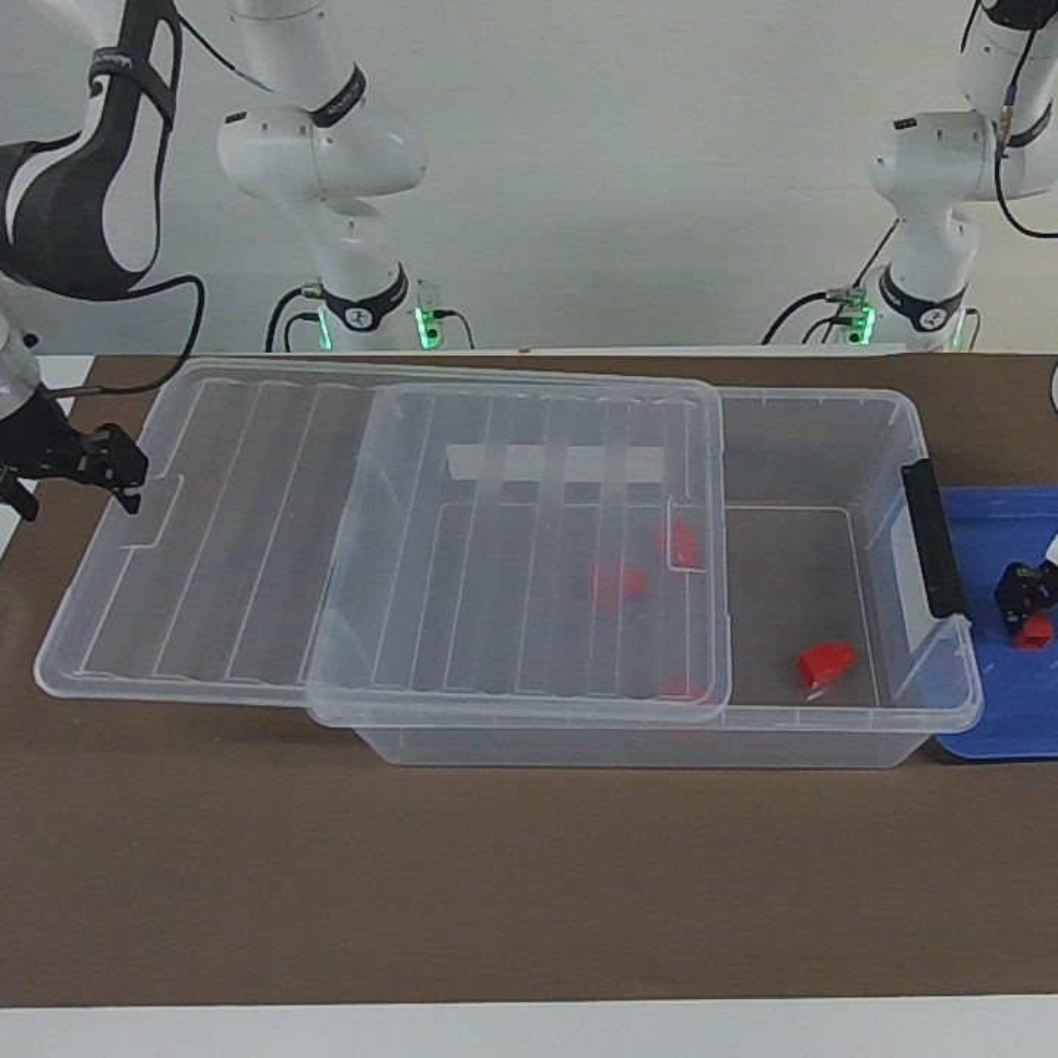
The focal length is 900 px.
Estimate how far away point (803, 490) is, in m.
1.116
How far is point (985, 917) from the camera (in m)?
0.828
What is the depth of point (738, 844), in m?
0.864
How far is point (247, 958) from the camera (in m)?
0.798
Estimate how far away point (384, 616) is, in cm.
79.8
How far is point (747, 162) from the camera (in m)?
1.703
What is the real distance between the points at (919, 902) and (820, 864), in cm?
9.4
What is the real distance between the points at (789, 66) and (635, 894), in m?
1.373
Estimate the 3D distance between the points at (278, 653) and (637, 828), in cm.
37.1
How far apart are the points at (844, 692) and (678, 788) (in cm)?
20.7
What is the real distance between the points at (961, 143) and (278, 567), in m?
0.930
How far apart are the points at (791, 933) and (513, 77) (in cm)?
141.1
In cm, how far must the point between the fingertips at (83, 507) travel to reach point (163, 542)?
7.9
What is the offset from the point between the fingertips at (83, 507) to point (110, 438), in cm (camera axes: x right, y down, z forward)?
7.2, -5.6, -7.8
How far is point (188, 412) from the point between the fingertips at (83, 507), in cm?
14.3
